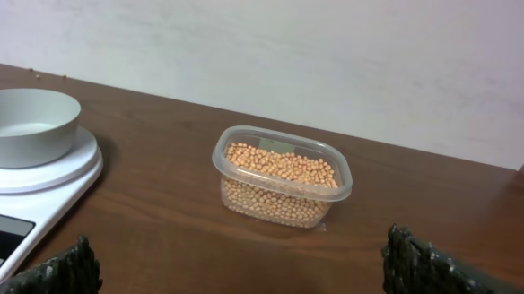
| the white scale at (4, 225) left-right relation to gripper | left |
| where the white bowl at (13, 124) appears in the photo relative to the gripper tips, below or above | above |
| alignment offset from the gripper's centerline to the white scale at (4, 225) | left by 207mm and down by 90mm |
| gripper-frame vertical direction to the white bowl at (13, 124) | down |
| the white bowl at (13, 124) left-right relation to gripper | left |
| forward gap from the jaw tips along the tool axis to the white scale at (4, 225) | 137mm |
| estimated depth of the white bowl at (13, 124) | 350mm |
